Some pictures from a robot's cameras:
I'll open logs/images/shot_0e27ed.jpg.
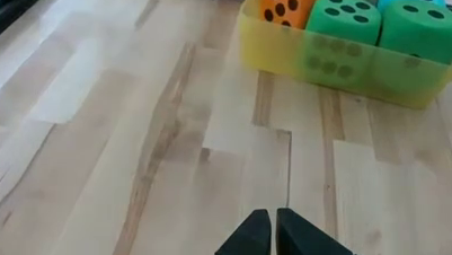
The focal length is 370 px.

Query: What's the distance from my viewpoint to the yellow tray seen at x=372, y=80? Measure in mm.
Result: 422
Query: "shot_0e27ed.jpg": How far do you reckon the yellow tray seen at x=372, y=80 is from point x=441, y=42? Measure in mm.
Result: 78
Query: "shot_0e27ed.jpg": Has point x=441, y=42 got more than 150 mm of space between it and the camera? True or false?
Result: true
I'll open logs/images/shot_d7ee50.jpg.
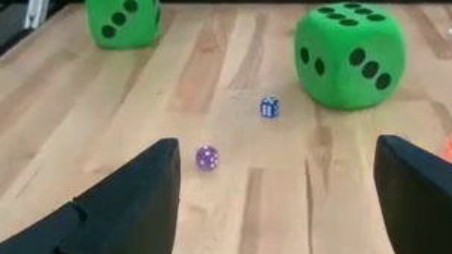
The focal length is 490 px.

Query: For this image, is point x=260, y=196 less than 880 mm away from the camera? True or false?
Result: true
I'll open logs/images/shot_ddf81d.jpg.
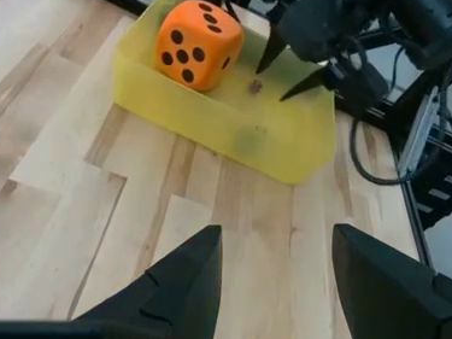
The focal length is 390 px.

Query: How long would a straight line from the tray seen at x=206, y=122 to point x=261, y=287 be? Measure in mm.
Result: 176
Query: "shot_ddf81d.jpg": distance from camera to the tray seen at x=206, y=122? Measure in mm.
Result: 414
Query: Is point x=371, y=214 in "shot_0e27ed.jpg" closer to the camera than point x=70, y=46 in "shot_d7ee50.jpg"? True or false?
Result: true
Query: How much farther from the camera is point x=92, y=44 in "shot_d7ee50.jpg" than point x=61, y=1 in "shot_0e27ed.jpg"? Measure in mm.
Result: 85
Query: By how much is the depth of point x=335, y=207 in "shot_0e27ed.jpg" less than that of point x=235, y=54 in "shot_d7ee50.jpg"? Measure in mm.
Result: 251
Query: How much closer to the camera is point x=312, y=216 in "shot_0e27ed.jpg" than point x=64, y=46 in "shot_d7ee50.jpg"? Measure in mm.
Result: 305
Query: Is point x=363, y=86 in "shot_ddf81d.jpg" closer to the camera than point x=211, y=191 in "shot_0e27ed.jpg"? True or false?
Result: false
